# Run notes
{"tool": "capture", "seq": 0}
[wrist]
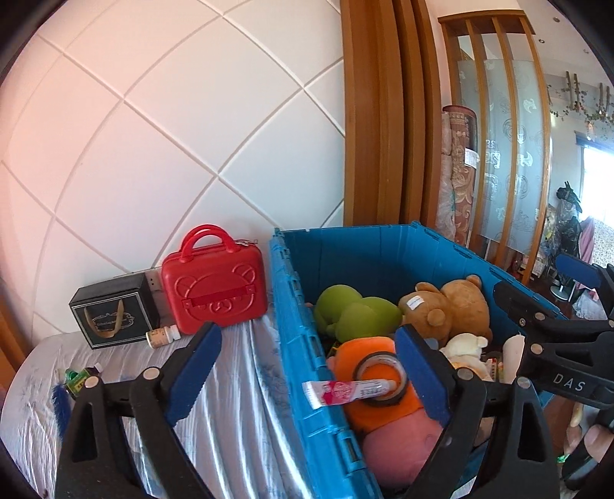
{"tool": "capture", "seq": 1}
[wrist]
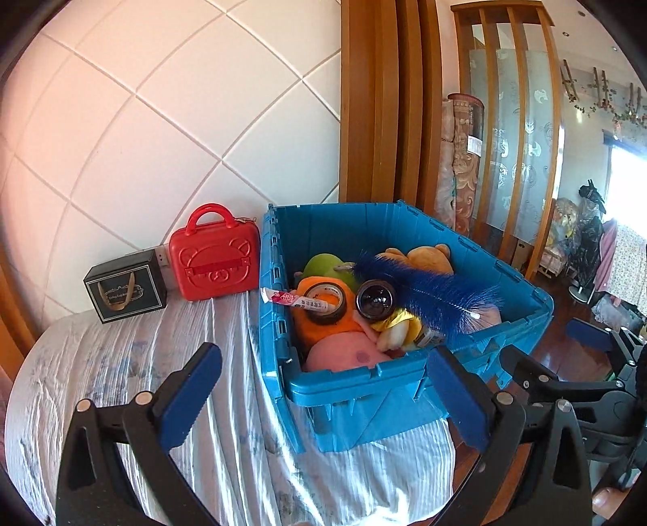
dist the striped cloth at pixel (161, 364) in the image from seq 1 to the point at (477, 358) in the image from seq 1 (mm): 660
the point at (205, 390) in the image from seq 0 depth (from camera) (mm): 445
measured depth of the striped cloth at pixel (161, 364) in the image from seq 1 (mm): 507
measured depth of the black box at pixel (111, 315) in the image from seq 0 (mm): 492
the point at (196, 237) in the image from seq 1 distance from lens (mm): 645
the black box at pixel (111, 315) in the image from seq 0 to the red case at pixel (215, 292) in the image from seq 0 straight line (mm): 339
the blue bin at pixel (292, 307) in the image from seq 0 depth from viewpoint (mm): 270
